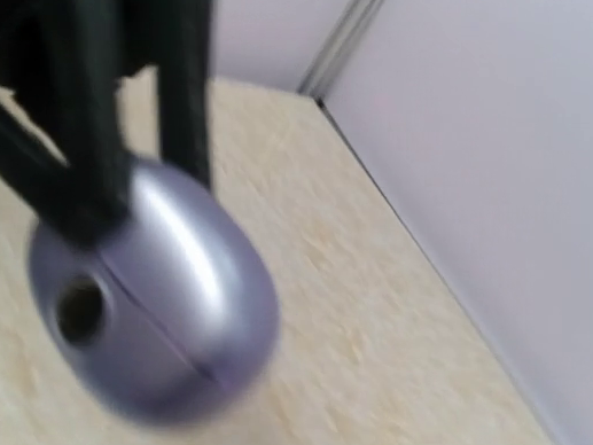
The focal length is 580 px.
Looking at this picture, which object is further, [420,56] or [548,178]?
[420,56]

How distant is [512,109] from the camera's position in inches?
27.98

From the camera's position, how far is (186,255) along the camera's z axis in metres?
0.11

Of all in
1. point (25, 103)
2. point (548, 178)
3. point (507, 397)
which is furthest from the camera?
point (548, 178)

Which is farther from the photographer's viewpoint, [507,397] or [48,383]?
[507,397]

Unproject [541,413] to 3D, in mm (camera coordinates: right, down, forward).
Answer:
(291, 225, 643)

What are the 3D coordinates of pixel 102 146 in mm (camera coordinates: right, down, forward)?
(-36, -14, 106)

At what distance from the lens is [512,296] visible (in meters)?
0.70

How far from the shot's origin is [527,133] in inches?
27.30

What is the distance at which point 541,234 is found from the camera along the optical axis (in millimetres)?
674

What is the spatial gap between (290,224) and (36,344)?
0.33m

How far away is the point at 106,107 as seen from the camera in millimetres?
109

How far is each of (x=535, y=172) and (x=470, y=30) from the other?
8.68 inches

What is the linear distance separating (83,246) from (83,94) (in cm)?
2.9

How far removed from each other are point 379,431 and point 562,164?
0.39 m

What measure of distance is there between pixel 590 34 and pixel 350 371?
47.4 cm

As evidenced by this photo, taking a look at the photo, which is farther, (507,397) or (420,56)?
(420,56)

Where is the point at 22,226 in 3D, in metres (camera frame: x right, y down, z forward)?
(-0.226, 0.002, 0.456)

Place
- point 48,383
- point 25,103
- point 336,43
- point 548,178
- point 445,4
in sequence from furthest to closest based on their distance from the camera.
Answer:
point 336,43
point 445,4
point 548,178
point 48,383
point 25,103

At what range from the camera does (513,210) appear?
705 millimetres

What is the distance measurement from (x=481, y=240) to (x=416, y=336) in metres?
0.19

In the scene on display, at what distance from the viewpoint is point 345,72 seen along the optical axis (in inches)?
37.23

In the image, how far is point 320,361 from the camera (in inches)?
20.52
